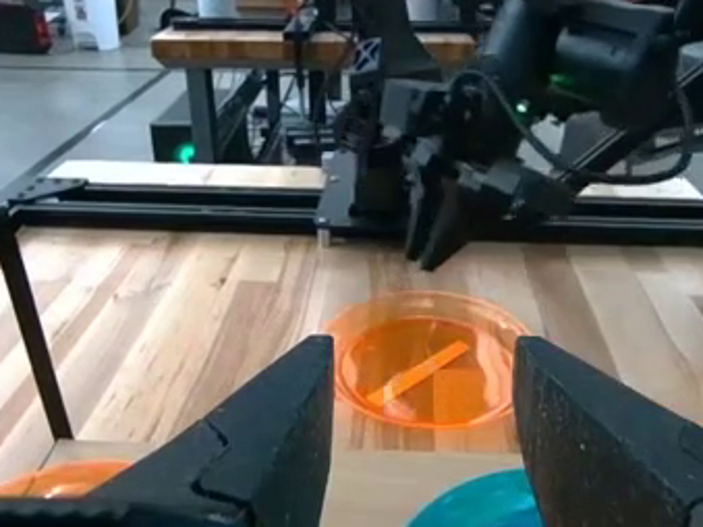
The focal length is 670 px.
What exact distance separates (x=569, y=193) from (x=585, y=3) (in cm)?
12.4

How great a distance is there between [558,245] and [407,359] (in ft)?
0.810

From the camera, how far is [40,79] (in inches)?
170.32

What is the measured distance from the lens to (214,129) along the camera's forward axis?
5.781 ft

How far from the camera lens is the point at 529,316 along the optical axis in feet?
1.784

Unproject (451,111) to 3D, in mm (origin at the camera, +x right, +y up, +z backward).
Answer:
(68, 103, -451)

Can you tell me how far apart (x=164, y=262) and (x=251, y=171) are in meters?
0.212

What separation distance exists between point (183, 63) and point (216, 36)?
0.102 metres

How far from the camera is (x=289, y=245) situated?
65.3 centimetres

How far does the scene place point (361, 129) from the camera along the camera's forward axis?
0.616m

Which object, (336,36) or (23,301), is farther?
(336,36)

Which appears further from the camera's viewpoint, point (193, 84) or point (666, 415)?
point (193, 84)

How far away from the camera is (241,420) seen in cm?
7.5

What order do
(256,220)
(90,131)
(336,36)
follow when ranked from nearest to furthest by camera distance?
(256,220) → (336,36) → (90,131)

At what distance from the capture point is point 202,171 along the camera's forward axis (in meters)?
0.796

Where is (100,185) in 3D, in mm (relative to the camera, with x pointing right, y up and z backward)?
(-272, 85, -736)

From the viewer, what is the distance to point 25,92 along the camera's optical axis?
13.408 feet

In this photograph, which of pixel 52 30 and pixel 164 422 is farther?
pixel 52 30

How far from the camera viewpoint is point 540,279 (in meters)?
0.594

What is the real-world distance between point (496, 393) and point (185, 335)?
9.42 inches

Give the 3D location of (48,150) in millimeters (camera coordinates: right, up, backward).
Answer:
(-1433, 537, -3210)

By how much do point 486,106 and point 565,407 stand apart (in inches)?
15.72

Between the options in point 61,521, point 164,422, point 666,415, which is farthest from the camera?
point 164,422
